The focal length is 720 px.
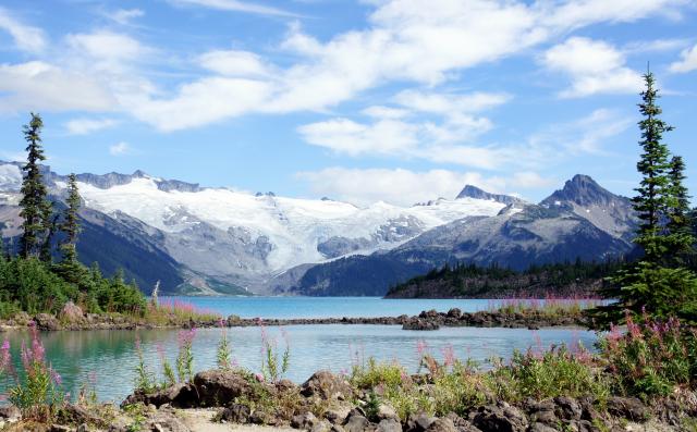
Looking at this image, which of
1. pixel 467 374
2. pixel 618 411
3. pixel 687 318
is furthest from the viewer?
pixel 687 318

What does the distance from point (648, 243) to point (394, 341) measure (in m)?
25.4

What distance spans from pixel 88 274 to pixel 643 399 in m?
66.9

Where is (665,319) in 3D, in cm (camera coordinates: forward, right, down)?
(2873, 1267, 413)

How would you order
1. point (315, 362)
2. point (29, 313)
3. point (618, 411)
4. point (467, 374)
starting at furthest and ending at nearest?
1. point (29, 313)
2. point (315, 362)
3. point (467, 374)
4. point (618, 411)

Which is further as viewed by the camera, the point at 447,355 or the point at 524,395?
the point at 447,355

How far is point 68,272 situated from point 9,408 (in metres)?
60.6

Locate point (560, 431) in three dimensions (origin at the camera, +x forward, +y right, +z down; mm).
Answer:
(15312, 4505, 4586)

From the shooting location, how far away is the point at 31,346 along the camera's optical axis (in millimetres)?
43594

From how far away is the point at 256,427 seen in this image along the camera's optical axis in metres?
16.4

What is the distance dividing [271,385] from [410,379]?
5282mm

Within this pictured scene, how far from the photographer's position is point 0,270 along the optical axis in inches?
2586

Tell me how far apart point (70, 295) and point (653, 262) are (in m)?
57.4

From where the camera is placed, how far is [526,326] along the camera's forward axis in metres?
69.4

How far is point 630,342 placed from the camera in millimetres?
20469

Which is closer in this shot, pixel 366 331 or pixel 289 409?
pixel 289 409

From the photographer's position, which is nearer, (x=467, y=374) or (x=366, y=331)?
(x=467, y=374)

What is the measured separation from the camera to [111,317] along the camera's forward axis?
71750 mm

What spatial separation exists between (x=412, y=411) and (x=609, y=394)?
522 cm

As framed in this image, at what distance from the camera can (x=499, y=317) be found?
76.2m

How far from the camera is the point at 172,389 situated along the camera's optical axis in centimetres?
1883

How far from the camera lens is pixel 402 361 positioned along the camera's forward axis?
3681cm

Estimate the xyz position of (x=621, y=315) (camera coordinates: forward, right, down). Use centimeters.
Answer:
(3250, 1231, 447)
